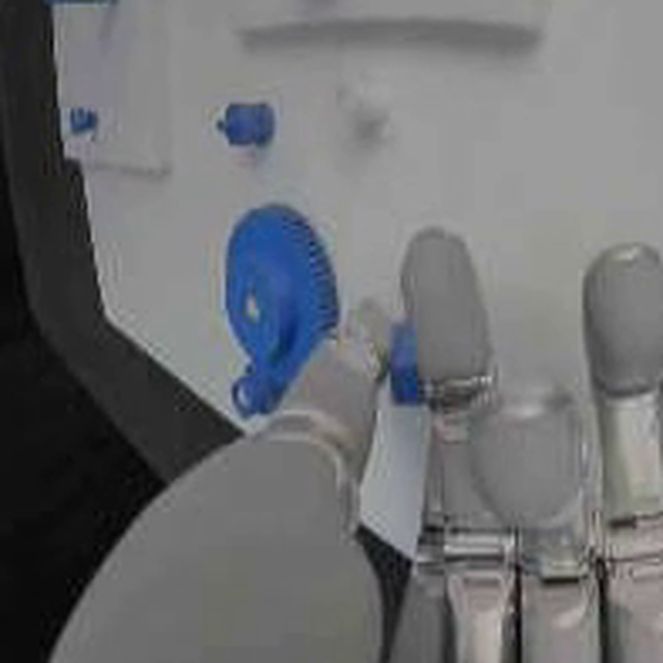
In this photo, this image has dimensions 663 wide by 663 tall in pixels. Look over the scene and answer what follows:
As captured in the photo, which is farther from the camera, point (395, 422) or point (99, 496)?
point (99, 496)

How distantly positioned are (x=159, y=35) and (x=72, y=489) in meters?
0.791

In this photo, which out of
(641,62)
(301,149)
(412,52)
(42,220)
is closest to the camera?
(641,62)

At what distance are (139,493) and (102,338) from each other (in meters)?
0.458

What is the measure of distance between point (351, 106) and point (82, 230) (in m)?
0.331

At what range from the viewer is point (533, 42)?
109 mm

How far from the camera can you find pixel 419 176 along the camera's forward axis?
0.144m

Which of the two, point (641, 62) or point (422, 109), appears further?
point (422, 109)

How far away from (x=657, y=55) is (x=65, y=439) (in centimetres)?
106.7

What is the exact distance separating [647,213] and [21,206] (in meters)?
0.673

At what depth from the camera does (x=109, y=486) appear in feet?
2.624

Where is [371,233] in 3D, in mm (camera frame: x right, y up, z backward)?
(14, 28, -164)

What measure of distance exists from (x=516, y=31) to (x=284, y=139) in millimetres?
95

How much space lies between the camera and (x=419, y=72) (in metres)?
0.133

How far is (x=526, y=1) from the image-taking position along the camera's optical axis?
10.0 cm

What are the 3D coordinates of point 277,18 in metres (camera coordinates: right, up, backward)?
(-0.020, 0.089, -0.153)

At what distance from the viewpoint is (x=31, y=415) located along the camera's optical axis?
0.964 meters

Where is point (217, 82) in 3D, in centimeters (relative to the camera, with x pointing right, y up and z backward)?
(-5.0, 8.9, -19.4)

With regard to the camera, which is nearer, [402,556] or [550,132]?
[550,132]

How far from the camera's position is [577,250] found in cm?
11.7

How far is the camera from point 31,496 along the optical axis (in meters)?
0.763

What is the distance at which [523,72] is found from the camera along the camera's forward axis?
11.3 cm

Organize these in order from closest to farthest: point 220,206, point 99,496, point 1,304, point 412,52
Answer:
1. point 412,52
2. point 220,206
3. point 99,496
4. point 1,304
